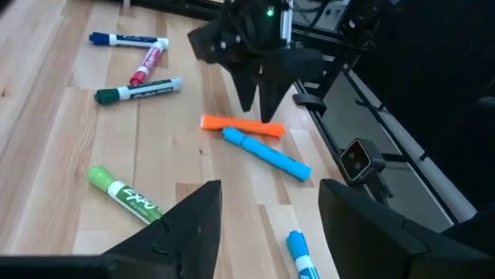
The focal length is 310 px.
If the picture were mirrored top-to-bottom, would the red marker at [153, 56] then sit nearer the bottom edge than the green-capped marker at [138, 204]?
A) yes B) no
A) yes
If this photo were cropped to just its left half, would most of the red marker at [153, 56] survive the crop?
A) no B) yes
B) yes
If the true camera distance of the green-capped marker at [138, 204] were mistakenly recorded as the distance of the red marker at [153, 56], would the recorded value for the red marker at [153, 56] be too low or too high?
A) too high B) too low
B) too low
